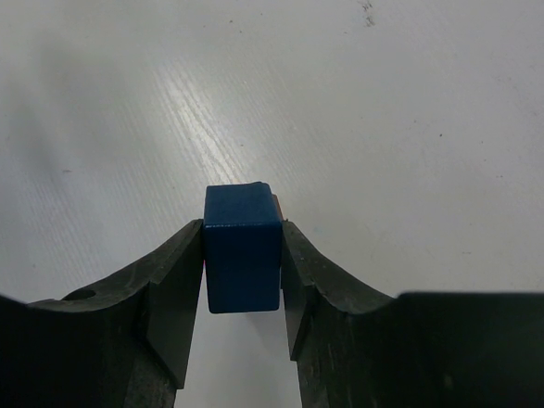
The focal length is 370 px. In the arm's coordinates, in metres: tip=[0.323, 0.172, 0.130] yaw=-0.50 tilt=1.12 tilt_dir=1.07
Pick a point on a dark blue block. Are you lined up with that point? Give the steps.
Dark blue block: at (242, 238)
Spot straight below the gripper: (241, 229)
Offset right in the image ≈ 0.001 m
Offset up in the image ≈ -0.005 m
Image right, in the arm's axes = (cos(yaw), sin(yaw)) = (cos(-0.50), sin(-0.50)) = (0.878, -0.479)
Image up, in the arm's axes = (-sin(yaw), cos(yaw)) = (0.479, 0.878)
Move = offset right × image right + offset up × image up = 0.001 × (0.878, -0.479) + (-0.005) × (0.479, 0.878) = (-0.002, -0.005) m
New position = tip + move = (0.323, 0.172) + (-0.002, -0.005) = (0.321, 0.167) m
Length of the move = √((-0.002)² + (-0.005)²) = 0.005 m
Lined up (within 0.02 m)? 0.005 < 0.02, so yes
